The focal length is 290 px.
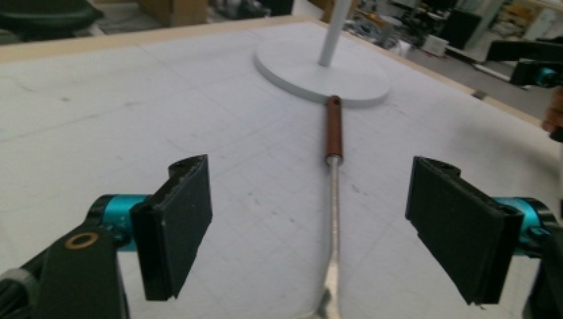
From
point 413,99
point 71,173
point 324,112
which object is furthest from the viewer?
point 413,99

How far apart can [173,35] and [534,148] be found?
1.782ft

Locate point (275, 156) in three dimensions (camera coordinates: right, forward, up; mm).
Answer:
(-6, 270, 3)

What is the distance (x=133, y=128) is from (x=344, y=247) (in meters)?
0.209

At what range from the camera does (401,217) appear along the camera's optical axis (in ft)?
0.798

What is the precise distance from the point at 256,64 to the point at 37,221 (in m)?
0.304

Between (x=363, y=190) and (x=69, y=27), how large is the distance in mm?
1088

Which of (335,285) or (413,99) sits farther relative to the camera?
(413,99)

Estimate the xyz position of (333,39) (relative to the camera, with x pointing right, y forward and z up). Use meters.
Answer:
(0.073, 0.404, 0.169)

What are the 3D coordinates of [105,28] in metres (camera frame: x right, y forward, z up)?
(-1.174, 1.906, 0.873)

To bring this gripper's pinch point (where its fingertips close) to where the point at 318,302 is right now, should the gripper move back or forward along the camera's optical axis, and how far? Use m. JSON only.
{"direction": "forward", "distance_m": 0.062}

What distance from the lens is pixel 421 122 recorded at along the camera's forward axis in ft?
1.248

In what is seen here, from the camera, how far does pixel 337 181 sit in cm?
25.1

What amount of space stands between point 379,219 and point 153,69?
30.3cm

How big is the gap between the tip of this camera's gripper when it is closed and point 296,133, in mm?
194

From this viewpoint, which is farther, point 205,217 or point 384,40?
point 384,40

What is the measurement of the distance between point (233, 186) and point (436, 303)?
0.543 ft

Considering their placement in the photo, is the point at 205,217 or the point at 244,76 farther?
the point at 244,76

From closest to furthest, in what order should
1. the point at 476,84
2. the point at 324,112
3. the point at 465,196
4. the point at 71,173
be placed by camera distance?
the point at 465,196, the point at 71,173, the point at 324,112, the point at 476,84

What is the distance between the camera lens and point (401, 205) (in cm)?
25.4

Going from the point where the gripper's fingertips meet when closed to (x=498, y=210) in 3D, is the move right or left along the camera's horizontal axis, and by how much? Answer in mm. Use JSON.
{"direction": "right", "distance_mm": 41}

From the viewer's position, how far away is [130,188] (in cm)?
21.1

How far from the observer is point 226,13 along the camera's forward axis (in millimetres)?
2404

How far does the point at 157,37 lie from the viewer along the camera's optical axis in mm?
418

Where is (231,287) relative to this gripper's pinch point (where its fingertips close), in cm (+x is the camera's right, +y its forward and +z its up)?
(-3.9, 5.8, -6.9)

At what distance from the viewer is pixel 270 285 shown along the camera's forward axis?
0.178 meters

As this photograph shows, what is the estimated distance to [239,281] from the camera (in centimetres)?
17.6
